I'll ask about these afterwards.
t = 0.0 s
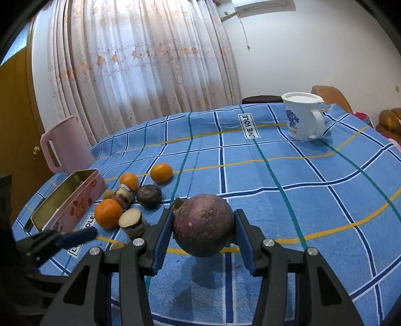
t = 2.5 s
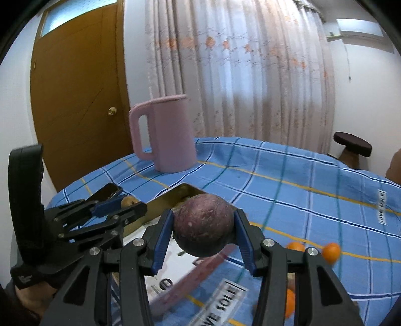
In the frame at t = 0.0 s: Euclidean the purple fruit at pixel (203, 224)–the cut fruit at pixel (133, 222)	4 inches
